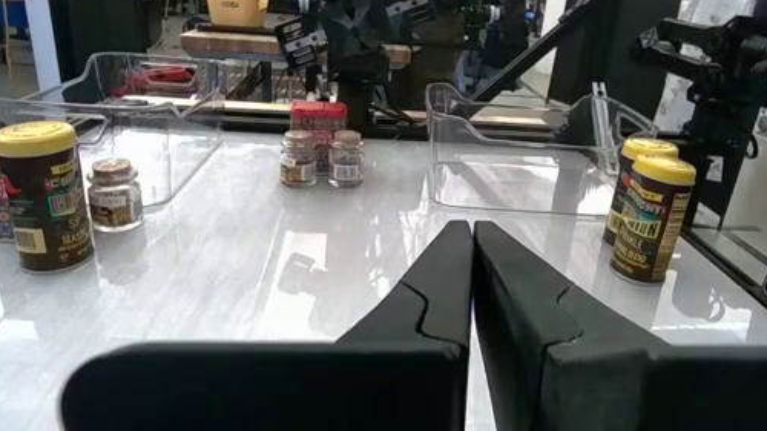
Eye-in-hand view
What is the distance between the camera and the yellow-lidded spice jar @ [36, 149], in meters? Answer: 0.350 m, roughly.
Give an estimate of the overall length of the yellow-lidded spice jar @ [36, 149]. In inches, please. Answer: I'd say 4.5 in.
